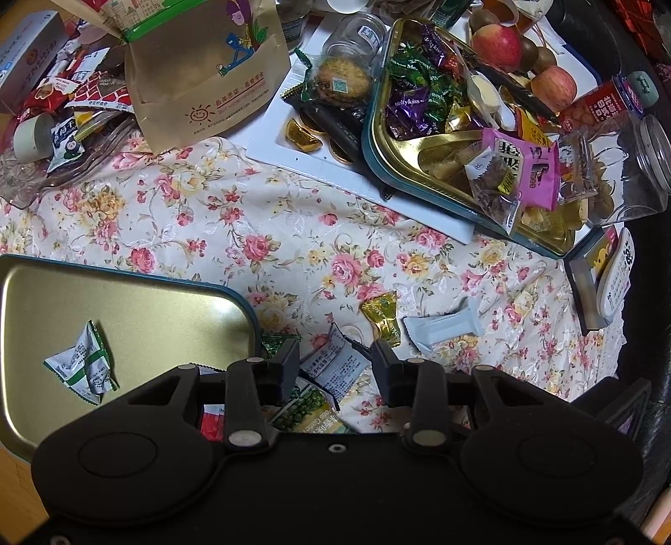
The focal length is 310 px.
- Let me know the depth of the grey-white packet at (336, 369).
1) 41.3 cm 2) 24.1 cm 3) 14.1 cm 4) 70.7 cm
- 2)
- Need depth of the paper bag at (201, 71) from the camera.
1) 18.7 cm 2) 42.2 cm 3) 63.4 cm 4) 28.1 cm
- 1)
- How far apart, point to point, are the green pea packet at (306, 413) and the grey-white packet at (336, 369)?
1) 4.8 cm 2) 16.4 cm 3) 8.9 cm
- 1)
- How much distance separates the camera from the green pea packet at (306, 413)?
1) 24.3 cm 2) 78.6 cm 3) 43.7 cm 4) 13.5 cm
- 1)
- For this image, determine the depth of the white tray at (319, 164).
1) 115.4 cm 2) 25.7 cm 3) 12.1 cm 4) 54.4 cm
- 2)
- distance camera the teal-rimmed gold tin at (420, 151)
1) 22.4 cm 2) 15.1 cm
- 1)
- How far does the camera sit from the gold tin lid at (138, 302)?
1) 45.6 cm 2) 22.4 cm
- 2)
